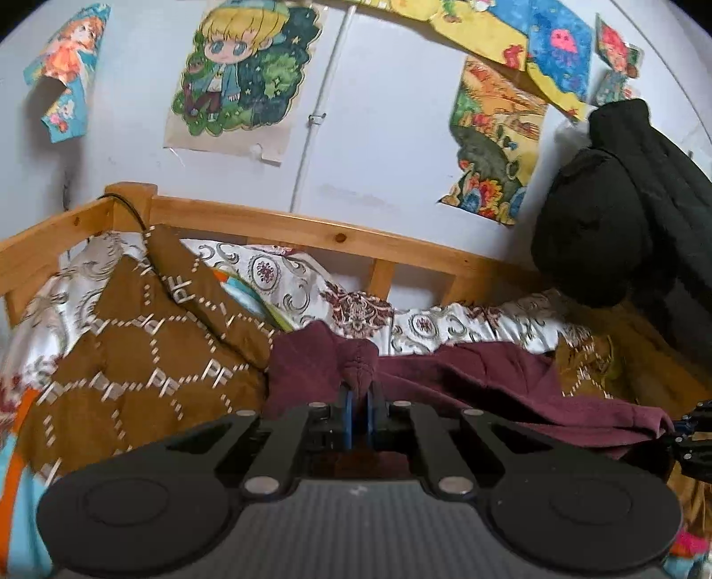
So how far away from us is the spot at pixel 189,340 in this picture? A rough figure will do.
340 mm
What's the z-distance of the spot at pixel 229,289 from the camera? A rough figure will do.
444 mm
How distant is the spot at pixel 189,340 from the spot at pixel 194,57? A rough figure will do.
558 mm
Determine whether the spot at pixel 472,161 is positioned at a distance of less than 300 mm from the camera.
No
Please tell me the depth of the spot at pixel 194,57 as seen from the camera. A rough figure will do.
449 mm
Which lies at the greater depth: the spot at pixel 210,68 or the spot at pixel 182,425?
The spot at pixel 210,68
